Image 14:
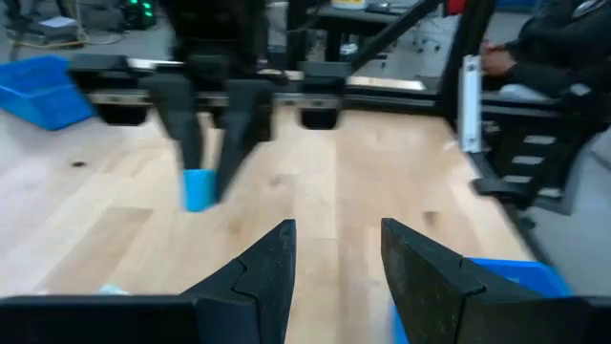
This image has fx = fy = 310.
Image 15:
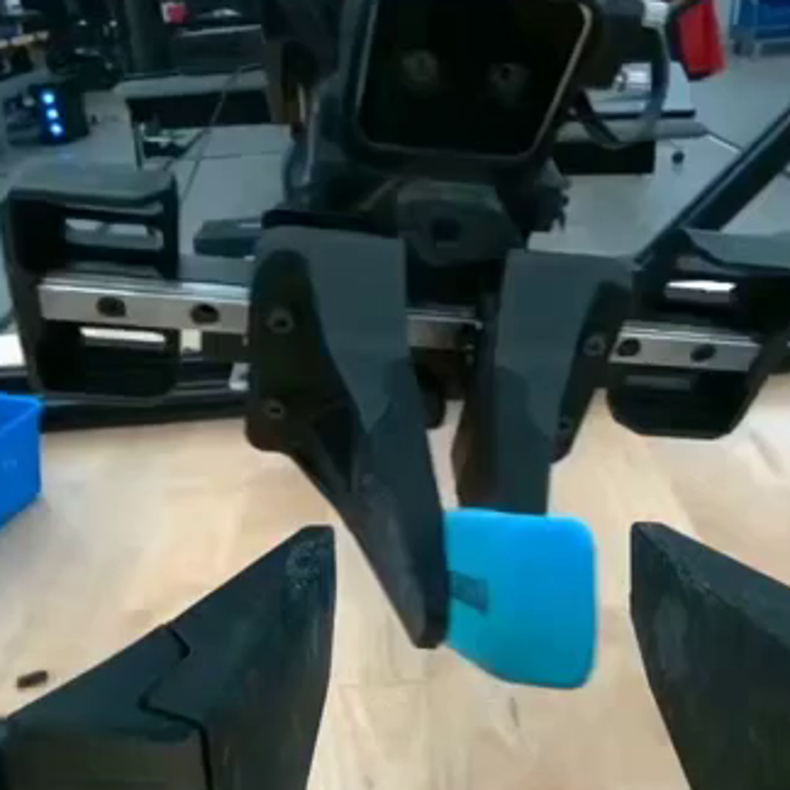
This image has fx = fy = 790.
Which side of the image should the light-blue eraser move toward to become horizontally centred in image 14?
right
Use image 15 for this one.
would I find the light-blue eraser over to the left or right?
right
